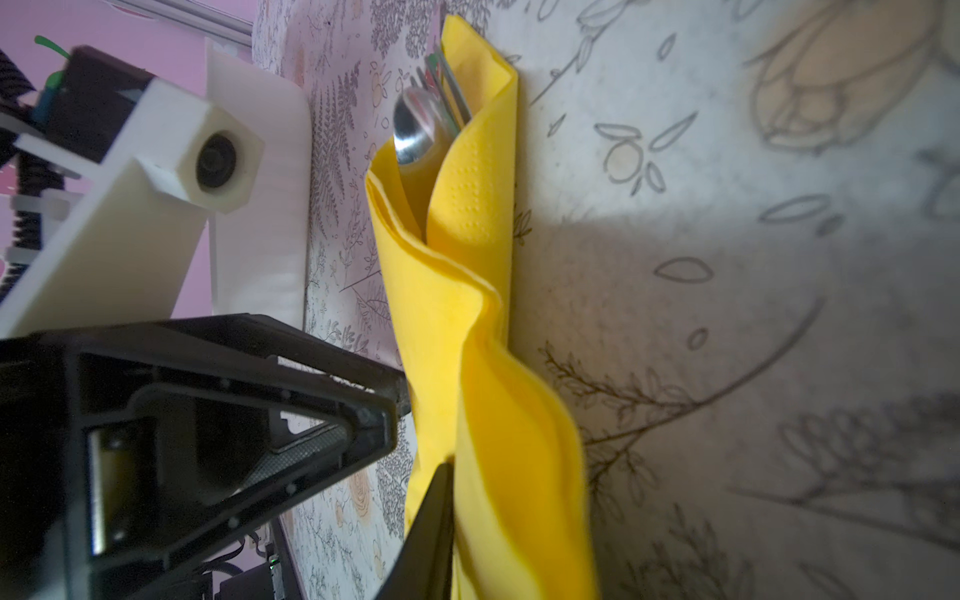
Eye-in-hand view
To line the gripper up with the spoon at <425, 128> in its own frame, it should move 0.01 meters left and 0.08 meters up.
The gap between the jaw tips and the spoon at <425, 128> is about 0.10 meters.
